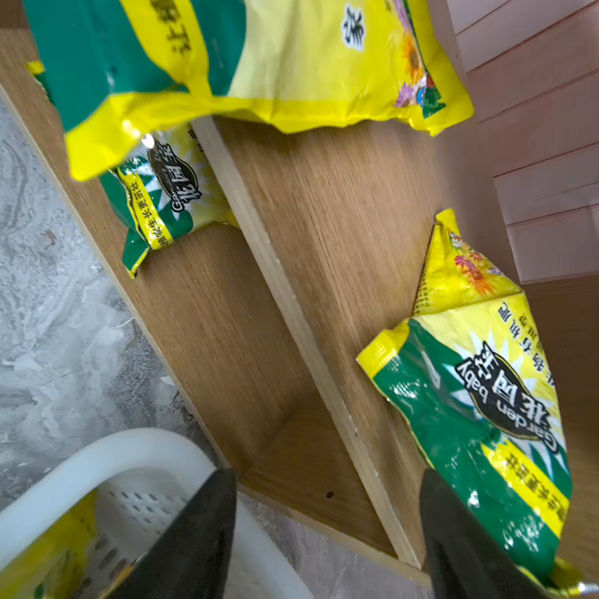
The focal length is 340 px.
**If the yellow-and-green fertilizer bag seen at x=458, y=367 were nudged toward the picture's centre line, which way would it travel, right or left?**
Left.

**Would a small pan to the right move the yellow-and-green fertilizer bag seen at x=458, y=367 closer to the edge of the picture?**
No.

